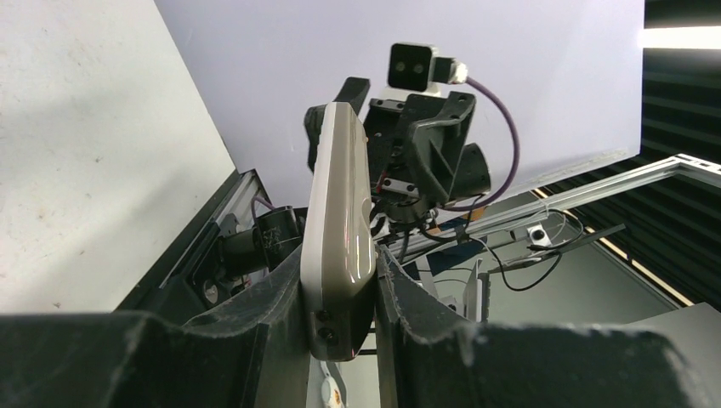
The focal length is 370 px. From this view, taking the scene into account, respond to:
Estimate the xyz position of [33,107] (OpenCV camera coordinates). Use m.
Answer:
(-0.274, -0.085, 0.307)

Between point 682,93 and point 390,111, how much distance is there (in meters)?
2.59

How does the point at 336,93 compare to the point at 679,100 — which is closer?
the point at 336,93

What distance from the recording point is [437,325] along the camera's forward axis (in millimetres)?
71

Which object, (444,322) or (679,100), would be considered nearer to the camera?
(444,322)

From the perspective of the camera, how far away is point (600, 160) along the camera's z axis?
0.91 m

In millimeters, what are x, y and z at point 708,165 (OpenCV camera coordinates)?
(740, -91, 768)

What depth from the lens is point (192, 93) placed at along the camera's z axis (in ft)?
2.07

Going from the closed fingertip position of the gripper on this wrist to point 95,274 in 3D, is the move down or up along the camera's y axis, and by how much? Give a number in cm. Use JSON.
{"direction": "down", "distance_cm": 4.0}

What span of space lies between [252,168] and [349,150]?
68.8 centimetres

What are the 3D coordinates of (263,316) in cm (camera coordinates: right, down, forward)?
(-2.0, 2.2, 7.6)

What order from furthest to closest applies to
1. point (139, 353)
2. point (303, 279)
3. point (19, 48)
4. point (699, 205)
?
point (699, 205) > point (19, 48) > point (303, 279) > point (139, 353)

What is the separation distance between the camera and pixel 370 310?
0.377 feet

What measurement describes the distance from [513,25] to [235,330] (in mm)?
850

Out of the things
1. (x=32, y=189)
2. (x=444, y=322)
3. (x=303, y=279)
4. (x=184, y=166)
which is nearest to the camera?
(x=444, y=322)

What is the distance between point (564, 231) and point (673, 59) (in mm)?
1948

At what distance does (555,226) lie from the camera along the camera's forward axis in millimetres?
852

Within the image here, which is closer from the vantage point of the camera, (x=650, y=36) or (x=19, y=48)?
(x=19, y=48)

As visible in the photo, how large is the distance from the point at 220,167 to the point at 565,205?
743 mm

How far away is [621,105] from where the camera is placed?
0.85 meters

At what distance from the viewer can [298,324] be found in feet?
0.33

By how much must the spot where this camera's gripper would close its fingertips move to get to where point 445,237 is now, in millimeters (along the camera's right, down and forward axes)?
(198, 48, 673)

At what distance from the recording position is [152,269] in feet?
1.28

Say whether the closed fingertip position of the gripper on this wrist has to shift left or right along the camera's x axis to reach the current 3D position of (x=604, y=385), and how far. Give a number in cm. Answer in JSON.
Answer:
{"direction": "right", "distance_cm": 2.5}

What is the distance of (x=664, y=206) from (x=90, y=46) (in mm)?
3284

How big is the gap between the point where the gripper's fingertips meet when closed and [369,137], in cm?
18.9

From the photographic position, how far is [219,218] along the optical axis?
1.892 ft
